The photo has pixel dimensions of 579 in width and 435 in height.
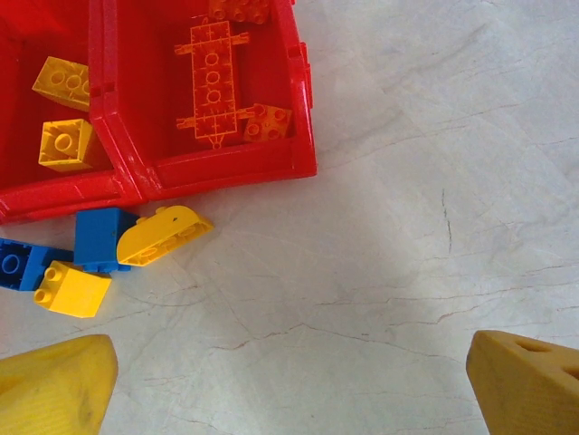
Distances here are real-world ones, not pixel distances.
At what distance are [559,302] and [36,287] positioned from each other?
1.154ft

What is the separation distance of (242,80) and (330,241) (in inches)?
5.78

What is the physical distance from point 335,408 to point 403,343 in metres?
0.06

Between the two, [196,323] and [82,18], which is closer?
[196,323]

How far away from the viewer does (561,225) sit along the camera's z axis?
0.777 feet

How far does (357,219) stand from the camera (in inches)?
10.09

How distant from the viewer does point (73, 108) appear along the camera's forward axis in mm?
294

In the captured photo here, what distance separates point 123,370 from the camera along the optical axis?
257 mm

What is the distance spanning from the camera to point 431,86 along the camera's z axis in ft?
0.88

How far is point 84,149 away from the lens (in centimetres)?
25.0

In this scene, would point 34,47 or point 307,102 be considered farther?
point 34,47

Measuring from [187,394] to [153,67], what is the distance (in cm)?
23.6

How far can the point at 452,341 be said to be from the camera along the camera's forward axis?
0.760ft

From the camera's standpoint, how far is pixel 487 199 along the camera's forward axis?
24.7cm

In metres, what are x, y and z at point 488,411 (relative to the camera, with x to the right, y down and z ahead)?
(0.049, 0.047, 0.085)

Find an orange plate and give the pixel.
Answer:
[215, 86]

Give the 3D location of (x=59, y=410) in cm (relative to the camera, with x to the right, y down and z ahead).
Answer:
(-4.6, 3.9, 7.2)

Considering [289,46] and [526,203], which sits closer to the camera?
[289,46]
